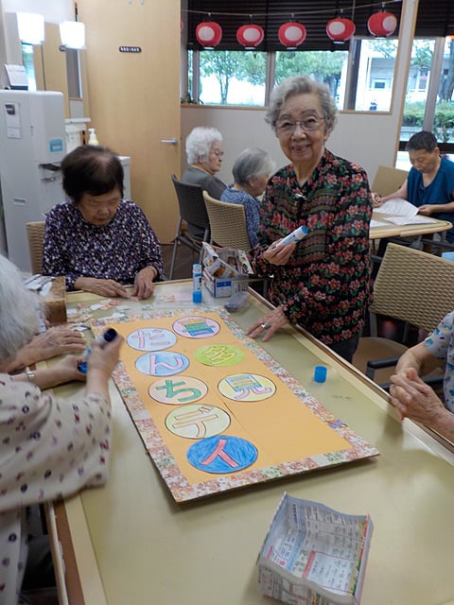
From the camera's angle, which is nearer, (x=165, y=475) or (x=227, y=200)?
(x=165, y=475)

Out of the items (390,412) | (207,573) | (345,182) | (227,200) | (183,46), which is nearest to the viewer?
(207,573)

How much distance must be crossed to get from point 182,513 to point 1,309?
1.54 feet

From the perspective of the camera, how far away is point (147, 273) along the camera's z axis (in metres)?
1.98

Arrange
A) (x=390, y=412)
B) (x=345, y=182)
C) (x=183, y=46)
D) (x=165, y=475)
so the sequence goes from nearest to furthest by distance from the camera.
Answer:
(x=165, y=475), (x=390, y=412), (x=345, y=182), (x=183, y=46)

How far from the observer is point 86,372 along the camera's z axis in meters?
1.25

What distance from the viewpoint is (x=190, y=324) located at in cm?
159

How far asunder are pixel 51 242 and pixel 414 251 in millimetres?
1431

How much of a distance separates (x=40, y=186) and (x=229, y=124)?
2.61 meters

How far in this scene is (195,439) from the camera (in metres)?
1.04

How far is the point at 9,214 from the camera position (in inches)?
161

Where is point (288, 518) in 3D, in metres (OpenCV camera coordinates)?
(0.10, 0.34, 0.80)

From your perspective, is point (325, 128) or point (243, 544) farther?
point (325, 128)

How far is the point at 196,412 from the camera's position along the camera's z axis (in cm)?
113

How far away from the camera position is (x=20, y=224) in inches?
161

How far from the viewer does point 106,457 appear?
0.95 m

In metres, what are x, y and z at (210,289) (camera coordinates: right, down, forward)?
(-0.06, -0.05, 1.86)

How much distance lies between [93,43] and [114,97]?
0.53 metres

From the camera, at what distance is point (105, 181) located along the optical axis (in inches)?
73.9

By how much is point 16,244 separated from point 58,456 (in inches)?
143

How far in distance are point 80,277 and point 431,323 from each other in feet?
4.48

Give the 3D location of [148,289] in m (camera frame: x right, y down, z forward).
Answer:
(-0.28, -0.05, 1.86)

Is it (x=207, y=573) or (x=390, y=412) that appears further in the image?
(x=390, y=412)
